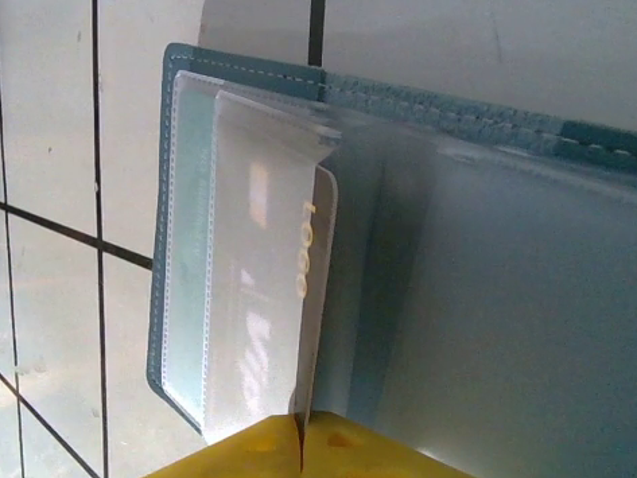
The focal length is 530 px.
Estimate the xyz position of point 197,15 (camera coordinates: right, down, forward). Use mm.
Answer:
(-31, -58, 136)

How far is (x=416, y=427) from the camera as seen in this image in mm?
102

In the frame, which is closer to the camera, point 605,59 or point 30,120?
point 605,59

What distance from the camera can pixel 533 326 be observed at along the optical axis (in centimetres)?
8.4

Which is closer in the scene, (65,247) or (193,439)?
(193,439)

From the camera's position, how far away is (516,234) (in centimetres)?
8.4

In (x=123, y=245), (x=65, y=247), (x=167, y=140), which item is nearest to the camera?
(x=167, y=140)

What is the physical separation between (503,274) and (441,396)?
0.026m

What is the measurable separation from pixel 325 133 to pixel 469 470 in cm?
6.7

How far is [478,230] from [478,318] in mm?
15

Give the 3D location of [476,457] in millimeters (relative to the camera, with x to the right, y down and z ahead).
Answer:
(28, 38, 94)

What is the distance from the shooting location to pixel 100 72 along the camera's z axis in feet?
0.569

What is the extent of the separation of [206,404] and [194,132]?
7.0 cm

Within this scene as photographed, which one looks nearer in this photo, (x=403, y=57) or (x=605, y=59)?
(x=605, y=59)

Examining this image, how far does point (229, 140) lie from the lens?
117 millimetres

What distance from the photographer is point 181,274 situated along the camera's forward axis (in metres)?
0.146

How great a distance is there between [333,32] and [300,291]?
52 millimetres

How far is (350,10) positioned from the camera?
4.10 inches

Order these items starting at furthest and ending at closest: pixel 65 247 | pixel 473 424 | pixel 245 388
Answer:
pixel 65 247
pixel 245 388
pixel 473 424

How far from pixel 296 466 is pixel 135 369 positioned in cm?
12.5

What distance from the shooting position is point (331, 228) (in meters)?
0.091

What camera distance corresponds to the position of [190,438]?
160 millimetres

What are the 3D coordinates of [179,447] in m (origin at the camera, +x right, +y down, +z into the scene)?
(-0.044, 0.066, 0.164)
